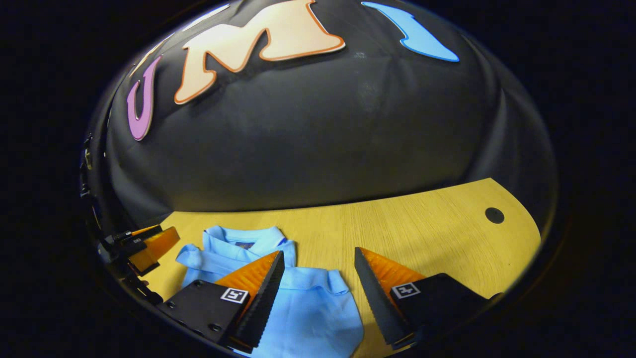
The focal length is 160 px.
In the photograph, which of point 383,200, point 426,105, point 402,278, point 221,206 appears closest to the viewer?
point 402,278

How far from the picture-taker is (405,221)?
25.4cm

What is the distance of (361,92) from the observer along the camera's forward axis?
8.46 inches

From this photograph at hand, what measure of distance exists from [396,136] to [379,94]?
9.3 centimetres

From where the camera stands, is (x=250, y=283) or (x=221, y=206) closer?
(x=250, y=283)

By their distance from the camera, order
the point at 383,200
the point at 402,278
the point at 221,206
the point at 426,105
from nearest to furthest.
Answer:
the point at 402,278 < the point at 426,105 < the point at 383,200 < the point at 221,206

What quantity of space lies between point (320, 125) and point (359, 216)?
206 millimetres

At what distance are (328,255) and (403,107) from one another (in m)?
0.310

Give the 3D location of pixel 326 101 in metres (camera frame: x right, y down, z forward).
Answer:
(0.012, -0.152, 0.228)

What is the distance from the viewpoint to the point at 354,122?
24.5cm

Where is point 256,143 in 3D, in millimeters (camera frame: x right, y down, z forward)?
(-117, -84, 273)

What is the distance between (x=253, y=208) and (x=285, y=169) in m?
0.160

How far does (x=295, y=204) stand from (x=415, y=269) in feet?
0.929

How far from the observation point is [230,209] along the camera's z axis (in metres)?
0.385

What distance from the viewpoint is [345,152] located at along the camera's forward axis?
0.278 metres

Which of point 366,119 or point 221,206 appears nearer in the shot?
point 366,119

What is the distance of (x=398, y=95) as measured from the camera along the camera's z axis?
209 mm

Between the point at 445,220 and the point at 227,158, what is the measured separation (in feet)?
1.500

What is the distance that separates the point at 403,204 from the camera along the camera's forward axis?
0.300 metres

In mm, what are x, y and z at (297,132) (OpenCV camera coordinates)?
(-37, -99, 260)

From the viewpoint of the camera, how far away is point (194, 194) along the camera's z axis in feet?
1.147

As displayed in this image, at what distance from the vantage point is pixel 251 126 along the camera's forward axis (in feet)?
0.832

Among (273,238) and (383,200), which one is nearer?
(273,238)
